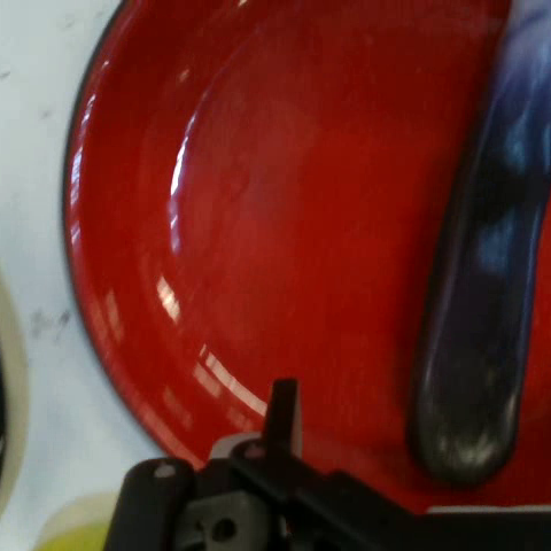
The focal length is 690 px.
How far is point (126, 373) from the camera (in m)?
0.262
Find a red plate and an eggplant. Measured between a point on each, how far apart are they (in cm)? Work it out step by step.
Red plate: pixel (127, 230), depth ≈ 27.1 cm
Eggplant: pixel (494, 264), depth ≈ 24.9 cm
Offset across the image ≈ 13.8 cm
Depth offset = 27.1 − 24.9 = 2.2 cm
Distance = √(offset across the image² + depth offset²) = √(13.8² + 2.2²) = 14.0 cm
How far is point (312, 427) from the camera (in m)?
0.286
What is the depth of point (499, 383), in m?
0.249
